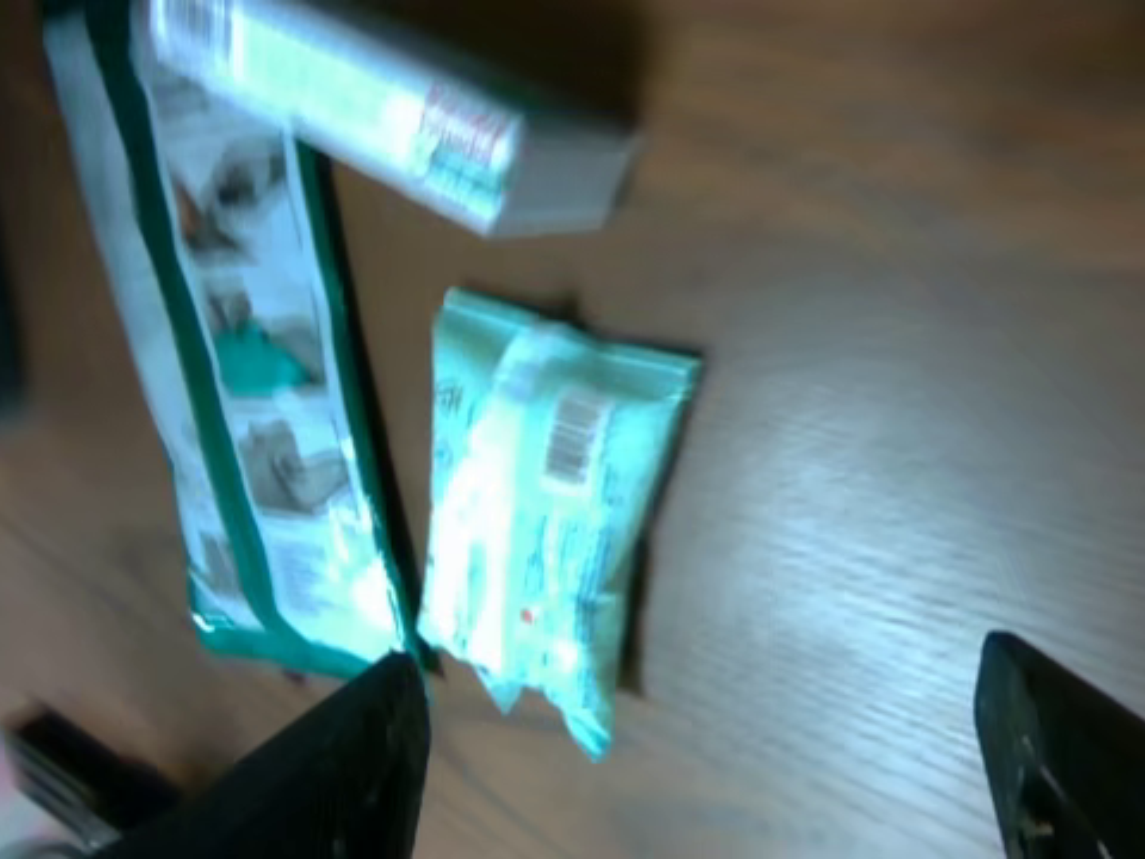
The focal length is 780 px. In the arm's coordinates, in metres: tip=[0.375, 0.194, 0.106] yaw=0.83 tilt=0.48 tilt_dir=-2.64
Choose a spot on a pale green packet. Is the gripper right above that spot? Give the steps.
Pale green packet: at (556, 409)
Going straight down, the gripper lands at: (893, 449)
Gap right in the image: about -0.090 m
Gap up in the image: about 0.005 m
Image right, in the arm's axes = (cos(yaw), sin(yaw)) = (cos(0.83), sin(0.83)) = (0.675, 0.738)
Image up, in the arm's axes = (-sin(yaw), cos(yaw)) = (-0.738, 0.675)
Move = gap right * image right + gap up * image up = -0.090 * (0.675, 0.738) + 0.005 * (-0.738, 0.675) = (-0.064, -0.063) m
Target = tip + move = (0.375, 0.194) + (-0.064, -0.063) = (0.311, 0.131) m
Distance to move = sqrt((-0.064)^2 + (-0.063)^2) = 0.090 m
Lined up (within 0.02 m)? 0.090 >= 0.02, so no
